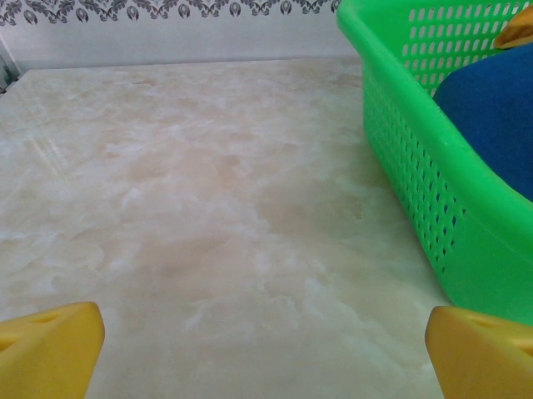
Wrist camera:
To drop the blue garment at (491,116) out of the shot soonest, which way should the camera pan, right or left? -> left
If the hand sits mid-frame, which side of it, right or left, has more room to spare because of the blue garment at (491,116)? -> left
